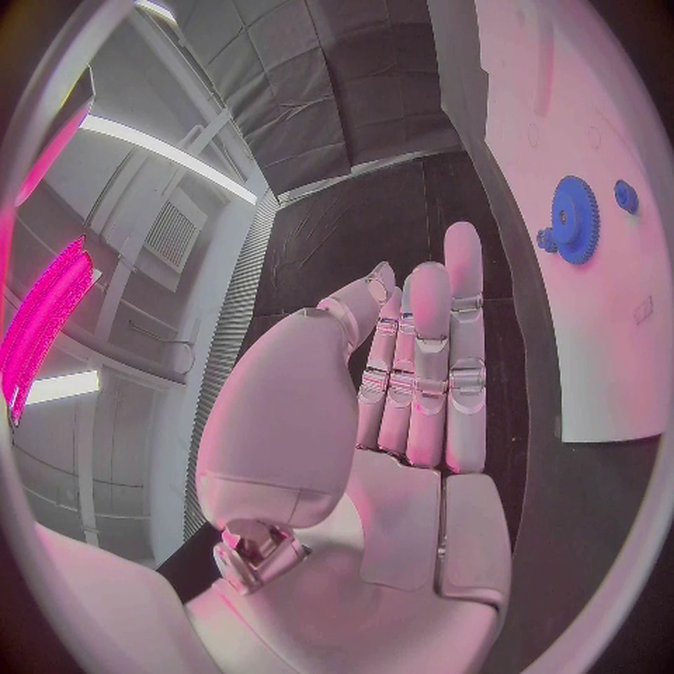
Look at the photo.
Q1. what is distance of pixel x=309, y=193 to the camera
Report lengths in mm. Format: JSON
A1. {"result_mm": 1286}

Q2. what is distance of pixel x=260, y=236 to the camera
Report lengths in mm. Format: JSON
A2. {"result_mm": 1421}

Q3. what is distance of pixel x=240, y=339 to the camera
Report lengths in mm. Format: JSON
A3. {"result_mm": 1182}

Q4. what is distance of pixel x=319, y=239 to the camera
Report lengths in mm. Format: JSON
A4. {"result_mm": 1086}

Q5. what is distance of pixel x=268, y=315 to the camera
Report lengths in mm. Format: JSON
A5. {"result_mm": 1107}

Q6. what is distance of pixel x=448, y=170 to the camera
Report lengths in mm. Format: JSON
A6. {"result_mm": 836}

